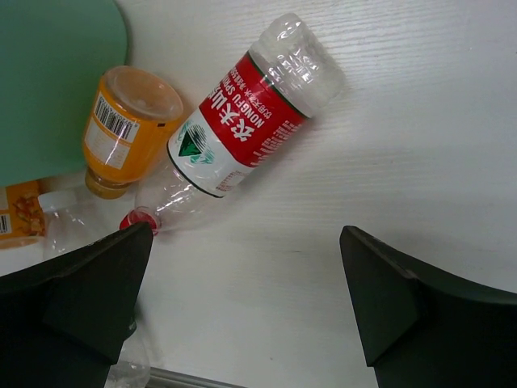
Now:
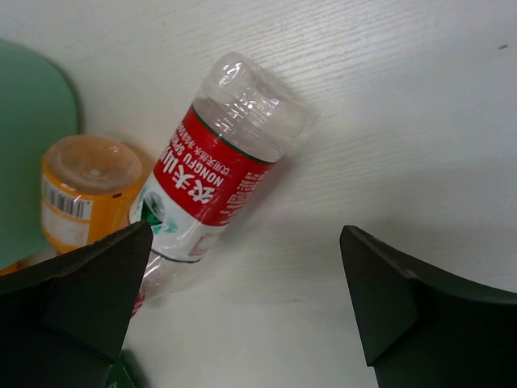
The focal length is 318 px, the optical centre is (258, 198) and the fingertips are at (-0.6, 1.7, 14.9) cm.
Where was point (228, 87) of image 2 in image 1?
[285, 41]
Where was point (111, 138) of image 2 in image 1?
[158, 76]
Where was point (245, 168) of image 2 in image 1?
[285, 115]
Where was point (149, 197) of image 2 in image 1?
[192, 129]
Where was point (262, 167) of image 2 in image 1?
[298, 119]
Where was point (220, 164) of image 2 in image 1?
[265, 108]
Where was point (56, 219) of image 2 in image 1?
[101, 137]
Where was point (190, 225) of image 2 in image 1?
[225, 159]
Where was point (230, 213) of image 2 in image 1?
[260, 157]
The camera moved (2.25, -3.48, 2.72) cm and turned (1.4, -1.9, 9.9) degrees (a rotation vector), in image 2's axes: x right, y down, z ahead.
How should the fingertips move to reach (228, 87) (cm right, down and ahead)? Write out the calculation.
Match in image 1: (285, 41)
Lens distortion: small
Corrected for the turn = (285, 41) rotated by (-1.4, 1.9, -9.9) degrees = (269, 47)
Parallax in x = 269 − 228 = 41 px
Pixels from centre = 269 − 258 = 11 px
Depth = (focal length × move right − pixels from centre × move ahead) ÷ parallax = (318 × 2.25 − 11 × 2.72) ÷ 41 = (715.5 − 29.92) ÷ 41 = 685.58 ÷ 41 = 16.7 cm
Right of the camera = (x − centre x) × depth ÷ focal length = (228 − 258) × 16.7 ÷ 318 = -1.6 cm
Down from the camera = (y − centre y) × depth ÷ focal length = (87 − 198) × 16.7 ÷ 318 = -5.8 cm
From the fingertips = (right, down, depth) − fingertips = (-1.6, -5.8, 16.7) − (-0.6, 1.7, 14.9) = (-1.0, -7.5, 1.8) cm
Between the fingers? no
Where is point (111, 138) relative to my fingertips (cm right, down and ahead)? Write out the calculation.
Match in image 1: (158, 76)
Lens distortion: small
Corrected for the turn = (158, 76) rotated by (-1.4, 1.9, -9.9) degrees = (152, 104)
Parallax in x = 152 − 111 = 41 px
Pixels from centre = 152 − 258 = -106 px
Depth = (focal length × move right − pixels from centre × move ahead) ÷ parallax = (318 × 2.25 − (-106) × 2.72) ÷ 41 = (715.5 − (-288.32)) ÷ 41 = 1003.82 ÷ 41 = 24.5 cm
Right of the camera ≈ -11.5 cm
Down from the camera ≈ -4.7 cm
From the fingertips = (right, down, depth) − fingertips = (-11.5, -4.7, 24.5) − (-0.6, 1.7, 14.9) = (-10.9, -6.4, 9.6) cm
Between the fingers? no
